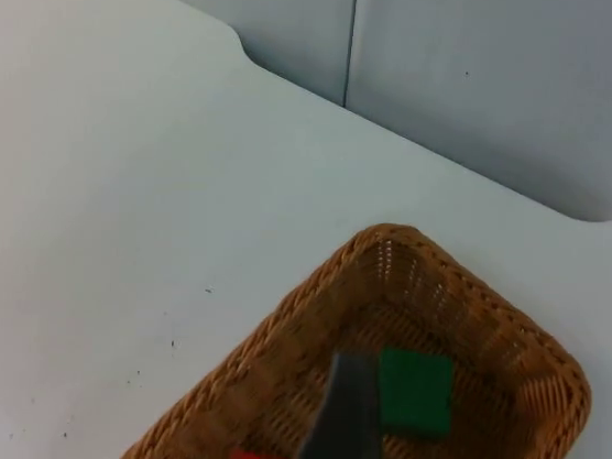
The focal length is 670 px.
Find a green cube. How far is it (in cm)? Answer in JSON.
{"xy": [414, 391], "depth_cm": 43.9}
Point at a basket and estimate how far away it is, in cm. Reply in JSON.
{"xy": [490, 316], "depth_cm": 47.0}
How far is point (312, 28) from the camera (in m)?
0.618
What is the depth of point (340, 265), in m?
0.480
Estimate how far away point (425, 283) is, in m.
0.500
